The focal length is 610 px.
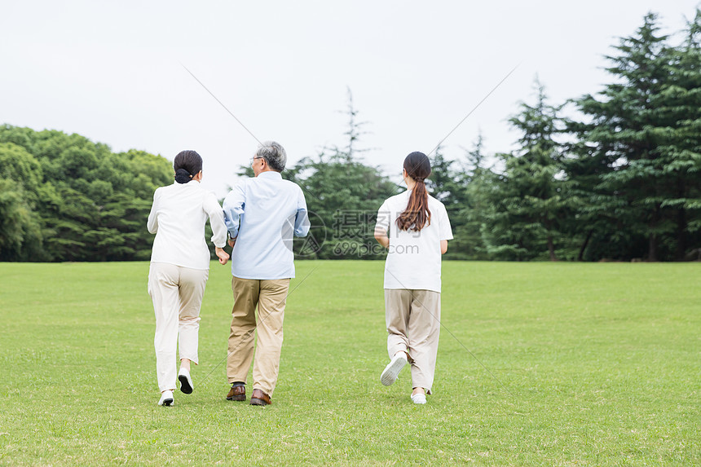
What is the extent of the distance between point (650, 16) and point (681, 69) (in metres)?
4.58

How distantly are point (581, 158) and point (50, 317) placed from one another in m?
32.9

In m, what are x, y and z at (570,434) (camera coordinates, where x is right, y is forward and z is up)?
(1.46, 4.04, -1.34)

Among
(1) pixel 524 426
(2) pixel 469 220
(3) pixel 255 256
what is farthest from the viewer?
(2) pixel 469 220

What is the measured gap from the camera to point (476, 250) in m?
48.8

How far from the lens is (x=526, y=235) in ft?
136

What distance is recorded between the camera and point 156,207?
5.27 metres

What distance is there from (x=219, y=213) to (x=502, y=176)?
37682 mm

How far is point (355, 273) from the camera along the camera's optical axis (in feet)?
77.6

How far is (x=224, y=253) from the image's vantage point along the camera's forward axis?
522 centimetres

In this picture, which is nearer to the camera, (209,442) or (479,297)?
(209,442)

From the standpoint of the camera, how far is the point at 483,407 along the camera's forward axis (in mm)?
5035

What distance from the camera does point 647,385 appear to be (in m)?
6.58

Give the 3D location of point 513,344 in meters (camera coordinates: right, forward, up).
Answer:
(2.83, 10.57, -1.93)

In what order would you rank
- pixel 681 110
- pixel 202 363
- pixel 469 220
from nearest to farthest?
pixel 202 363 → pixel 681 110 → pixel 469 220

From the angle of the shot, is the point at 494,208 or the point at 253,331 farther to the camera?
the point at 494,208

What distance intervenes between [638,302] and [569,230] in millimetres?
24304

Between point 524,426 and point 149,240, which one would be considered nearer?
point 524,426

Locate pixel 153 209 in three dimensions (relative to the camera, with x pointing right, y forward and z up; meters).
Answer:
(-1.69, 5.23, 0.21)

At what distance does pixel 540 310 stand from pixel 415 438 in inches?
484

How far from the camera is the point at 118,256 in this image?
57.0m

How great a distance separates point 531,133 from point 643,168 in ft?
28.9

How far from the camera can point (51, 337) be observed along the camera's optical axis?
10406 millimetres
